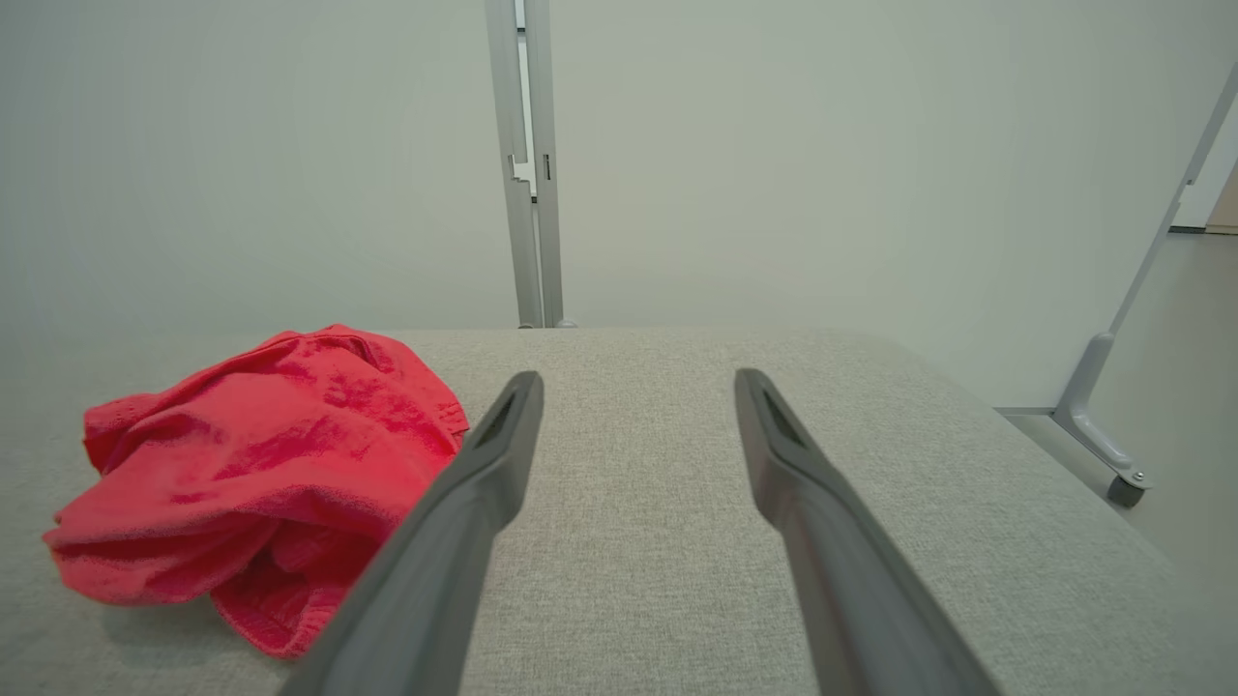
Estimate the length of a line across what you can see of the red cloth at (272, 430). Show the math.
True span ≈ 13.4 cm
Opposite edges: (214, 602), (306, 333)
Apparent span = √((306 − 214)² + (602 − 333)²) = 284 px
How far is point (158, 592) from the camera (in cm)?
17.2
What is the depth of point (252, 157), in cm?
67.1
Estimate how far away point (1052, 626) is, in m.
0.215
